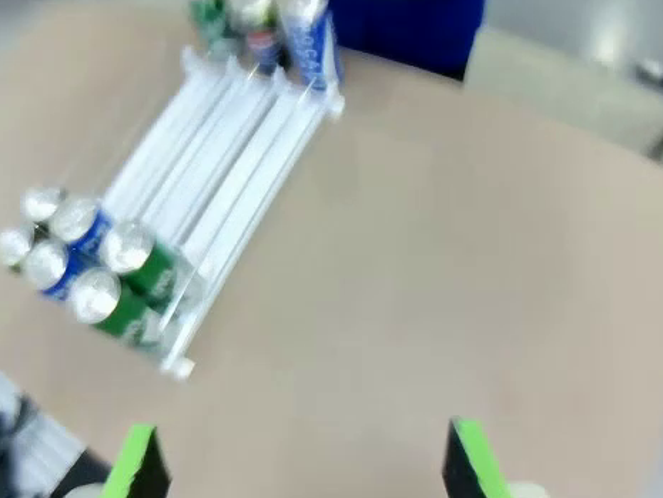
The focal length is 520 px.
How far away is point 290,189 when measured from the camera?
594 millimetres

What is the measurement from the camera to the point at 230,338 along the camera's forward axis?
1.746 feet

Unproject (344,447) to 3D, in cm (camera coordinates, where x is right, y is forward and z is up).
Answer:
(1.3, 47.4, -18.9)

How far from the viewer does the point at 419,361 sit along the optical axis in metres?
0.50

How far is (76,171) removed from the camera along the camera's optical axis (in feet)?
2.17

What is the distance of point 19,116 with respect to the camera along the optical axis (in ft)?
2.42

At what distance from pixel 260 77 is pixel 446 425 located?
0.49 meters

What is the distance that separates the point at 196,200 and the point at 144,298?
17.5 cm

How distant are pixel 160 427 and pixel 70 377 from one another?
5.33 inches

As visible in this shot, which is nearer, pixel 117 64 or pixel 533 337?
pixel 533 337

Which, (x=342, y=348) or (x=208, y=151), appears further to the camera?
(x=208, y=151)

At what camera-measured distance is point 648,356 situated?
1.509ft

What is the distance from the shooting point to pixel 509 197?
551mm

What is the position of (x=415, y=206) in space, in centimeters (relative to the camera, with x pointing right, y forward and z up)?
(9.2, 56.3, 4.7)

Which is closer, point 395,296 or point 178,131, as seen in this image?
point 395,296

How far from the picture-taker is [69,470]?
64.0 centimetres

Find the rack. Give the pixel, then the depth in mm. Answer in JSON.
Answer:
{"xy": [237, 149], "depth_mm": 623}

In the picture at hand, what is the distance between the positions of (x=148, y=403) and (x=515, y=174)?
47.6 centimetres
